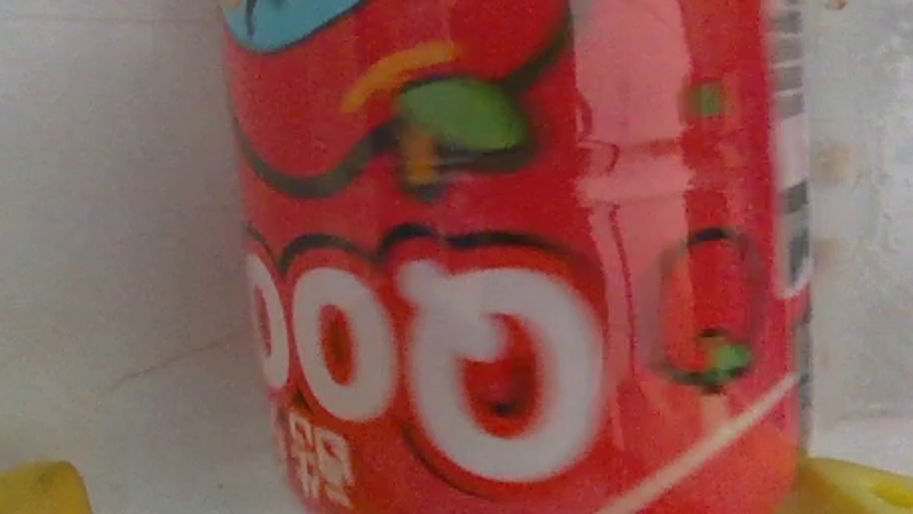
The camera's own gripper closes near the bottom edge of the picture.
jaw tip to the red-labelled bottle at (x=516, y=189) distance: 49 mm
